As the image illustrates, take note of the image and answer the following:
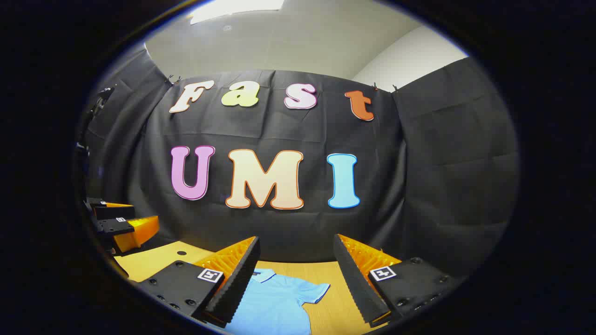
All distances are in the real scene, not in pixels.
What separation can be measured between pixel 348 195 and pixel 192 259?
865 millimetres

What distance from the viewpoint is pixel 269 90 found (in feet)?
2.569

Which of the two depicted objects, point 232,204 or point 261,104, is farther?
point 261,104

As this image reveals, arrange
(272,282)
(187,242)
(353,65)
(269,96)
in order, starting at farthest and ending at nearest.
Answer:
(353,65), (269,96), (187,242), (272,282)

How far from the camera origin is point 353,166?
76.4cm

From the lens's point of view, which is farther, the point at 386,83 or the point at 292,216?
the point at 386,83

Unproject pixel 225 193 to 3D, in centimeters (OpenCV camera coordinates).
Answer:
(-34.5, 12.0, 63.2)

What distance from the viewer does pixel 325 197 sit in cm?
69.5

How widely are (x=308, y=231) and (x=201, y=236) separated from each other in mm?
552

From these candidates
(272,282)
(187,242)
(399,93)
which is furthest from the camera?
(399,93)

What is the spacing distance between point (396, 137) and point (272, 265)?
118.7cm

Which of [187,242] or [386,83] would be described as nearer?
[187,242]

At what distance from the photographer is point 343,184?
2.373 feet

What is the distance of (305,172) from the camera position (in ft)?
2.348

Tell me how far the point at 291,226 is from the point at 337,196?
0.906ft

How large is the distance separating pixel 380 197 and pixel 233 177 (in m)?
0.793

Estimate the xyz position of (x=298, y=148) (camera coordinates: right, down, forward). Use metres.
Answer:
(-0.001, -0.133, 0.743)

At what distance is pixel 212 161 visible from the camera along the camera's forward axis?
62.9 cm

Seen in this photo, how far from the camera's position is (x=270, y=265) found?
0.550 metres

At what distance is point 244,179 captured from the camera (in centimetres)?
64.8

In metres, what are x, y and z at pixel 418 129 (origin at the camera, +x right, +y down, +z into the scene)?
(0.851, -0.335, 0.753)

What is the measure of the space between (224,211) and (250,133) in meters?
0.461

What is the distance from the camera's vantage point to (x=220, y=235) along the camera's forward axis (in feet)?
1.992
